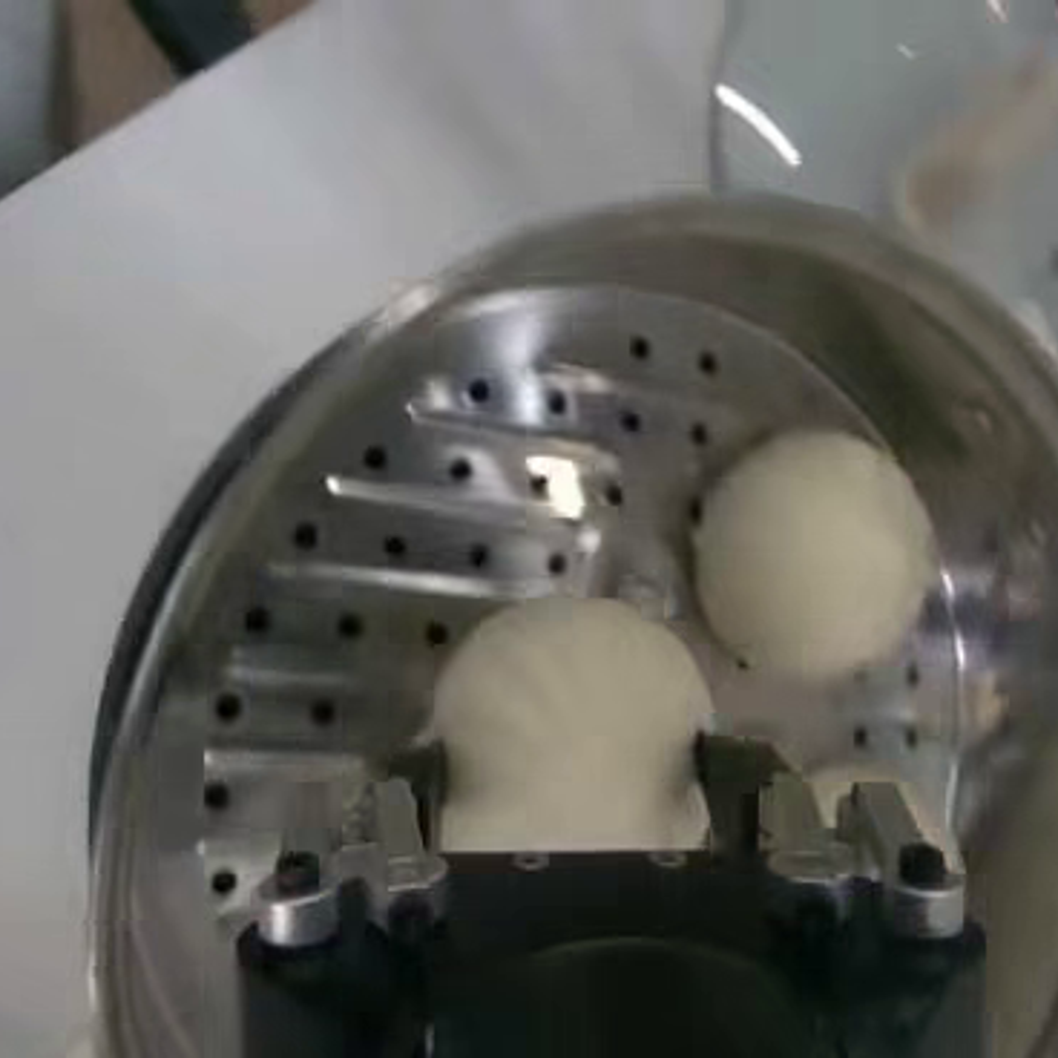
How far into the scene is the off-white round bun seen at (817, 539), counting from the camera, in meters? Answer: From the lens, the off-white round bun seen at (817, 539) is about 0.273 meters away.
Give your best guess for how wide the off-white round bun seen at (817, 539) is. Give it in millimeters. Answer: Width-wise, the off-white round bun seen at (817, 539) comes in at 70 millimeters.
